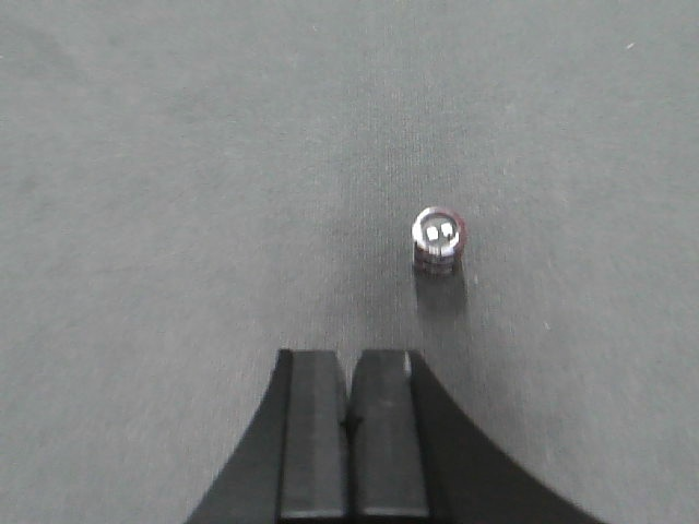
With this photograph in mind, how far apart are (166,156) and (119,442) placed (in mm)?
193

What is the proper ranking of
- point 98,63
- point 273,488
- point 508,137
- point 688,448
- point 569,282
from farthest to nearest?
point 98,63
point 508,137
point 569,282
point 688,448
point 273,488

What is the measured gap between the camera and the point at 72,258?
356 mm

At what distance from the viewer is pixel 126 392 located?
0.32 meters

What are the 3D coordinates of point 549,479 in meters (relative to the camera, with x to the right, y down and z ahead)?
(0.104, 0.122, 0.282)

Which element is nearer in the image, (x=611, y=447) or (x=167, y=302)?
(x=611, y=447)

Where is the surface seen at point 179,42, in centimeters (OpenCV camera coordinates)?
(-13.4, -16.1, 43.3)

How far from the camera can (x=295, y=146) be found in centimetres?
38.5

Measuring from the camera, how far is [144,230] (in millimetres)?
360

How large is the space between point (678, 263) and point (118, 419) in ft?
1.13

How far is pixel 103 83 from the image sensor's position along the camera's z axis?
422mm

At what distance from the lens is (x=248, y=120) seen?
0.40 metres

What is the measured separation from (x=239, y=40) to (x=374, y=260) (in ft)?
0.71

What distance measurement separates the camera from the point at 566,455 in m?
0.29

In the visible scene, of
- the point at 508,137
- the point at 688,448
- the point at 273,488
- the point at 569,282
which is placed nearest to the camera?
the point at 273,488

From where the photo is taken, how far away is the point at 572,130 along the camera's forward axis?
1.237 feet

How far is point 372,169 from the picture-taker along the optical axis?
37.3cm

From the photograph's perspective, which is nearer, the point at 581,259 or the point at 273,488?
the point at 273,488

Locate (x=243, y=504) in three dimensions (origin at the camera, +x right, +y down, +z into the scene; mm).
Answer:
(-14, 34, 71)

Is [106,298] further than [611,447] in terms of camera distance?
Yes

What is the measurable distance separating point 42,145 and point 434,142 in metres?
0.28

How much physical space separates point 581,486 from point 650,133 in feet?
0.78

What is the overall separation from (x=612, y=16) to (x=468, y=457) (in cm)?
44.3
